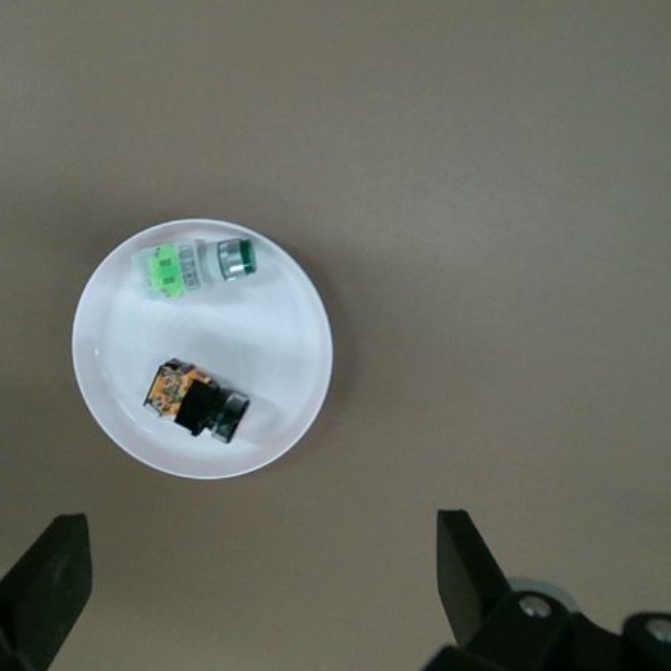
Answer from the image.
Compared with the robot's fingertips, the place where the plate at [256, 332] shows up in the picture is higher.
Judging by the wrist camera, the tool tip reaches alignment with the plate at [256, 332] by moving up.
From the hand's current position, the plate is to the left.
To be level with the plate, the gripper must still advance 26.1cm.
